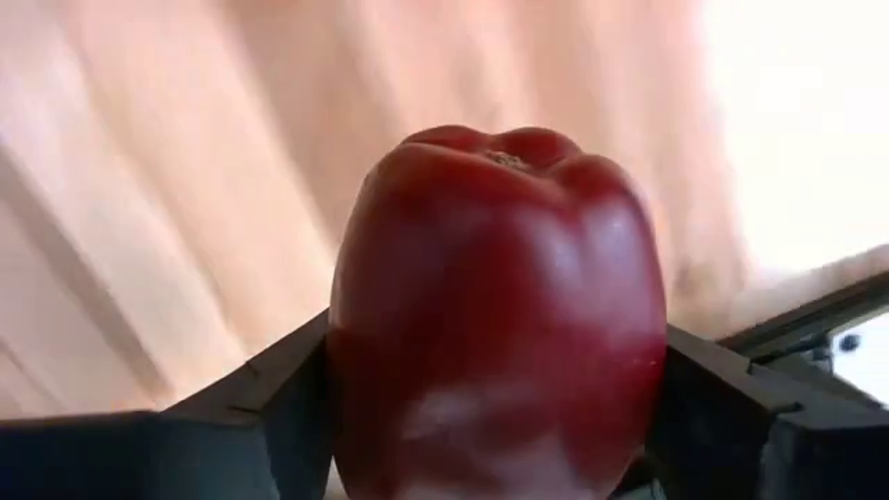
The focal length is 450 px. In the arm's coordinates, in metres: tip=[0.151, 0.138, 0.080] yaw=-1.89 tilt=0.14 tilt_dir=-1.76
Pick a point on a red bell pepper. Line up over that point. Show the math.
Red bell pepper: pixel (497, 338)
Spot straight below the gripper: (495, 329)
Error right in the picture ≈ -0.008 m
Error up in the picture ≈ 0.019 m
Picture right, in the arm's axes = (cos(yaw), sin(yaw)) = (cos(-1.89), sin(-1.89)) = (-0.314, -0.949)
Picture up, in the arm's axes = (-sin(yaw), cos(yaw)) = (0.949, -0.314)
Move = error right × picture right + error up × picture up = -0.008 × (-0.314, -0.949) + 0.019 × (0.949, -0.314) = (0.021, 0.002) m
New position = tip + move = (0.151, 0.138) + (0.021, 0.002) = (0.172, 0.140) m
Distance to move = √(0.021² + 0.002²) = 0.021 m
Lined up before moving (within 0.02 m)? 0.021 ≥ 0.02, so no
